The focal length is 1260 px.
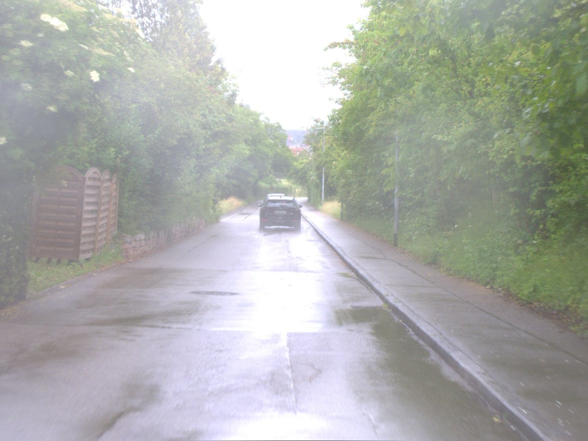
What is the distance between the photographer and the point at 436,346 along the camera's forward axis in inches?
520

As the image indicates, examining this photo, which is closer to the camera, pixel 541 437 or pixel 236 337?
pixel 541 437

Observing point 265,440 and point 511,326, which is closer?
point 265,440

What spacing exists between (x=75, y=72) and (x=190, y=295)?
169 inches

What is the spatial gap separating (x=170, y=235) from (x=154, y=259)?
22.9ft

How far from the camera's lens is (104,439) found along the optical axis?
7903mm

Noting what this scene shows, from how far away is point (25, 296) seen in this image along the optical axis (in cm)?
1676

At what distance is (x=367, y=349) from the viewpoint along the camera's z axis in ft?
42.7

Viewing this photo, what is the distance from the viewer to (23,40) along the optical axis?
15.3m

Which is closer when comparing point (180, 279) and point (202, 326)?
point (202, 326)

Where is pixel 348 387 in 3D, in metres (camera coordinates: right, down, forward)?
(0.44, 1.35, 10.26)

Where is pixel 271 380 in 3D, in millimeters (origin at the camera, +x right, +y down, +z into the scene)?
(-195, 1347, 10670)

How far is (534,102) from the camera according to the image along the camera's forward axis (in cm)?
1653

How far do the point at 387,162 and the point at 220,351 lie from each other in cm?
2761

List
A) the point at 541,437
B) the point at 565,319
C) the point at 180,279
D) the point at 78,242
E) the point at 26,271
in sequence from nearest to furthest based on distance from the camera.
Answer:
1. the point at 541,437
2. the point at 565,319
3. the point at 26,271
4. the point at 180,279
5. the point at 78,242

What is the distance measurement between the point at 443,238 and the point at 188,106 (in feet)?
26.2

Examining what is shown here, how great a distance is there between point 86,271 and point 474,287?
733 cm

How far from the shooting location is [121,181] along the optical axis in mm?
27616

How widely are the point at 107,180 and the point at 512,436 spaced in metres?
18.1

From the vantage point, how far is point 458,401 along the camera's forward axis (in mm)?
9701

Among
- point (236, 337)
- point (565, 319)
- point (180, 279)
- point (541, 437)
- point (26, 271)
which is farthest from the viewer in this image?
point (180, 279)

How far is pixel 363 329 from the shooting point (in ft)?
49.2

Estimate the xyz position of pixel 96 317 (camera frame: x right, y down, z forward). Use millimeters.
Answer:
(-2373, 1157, 15120)
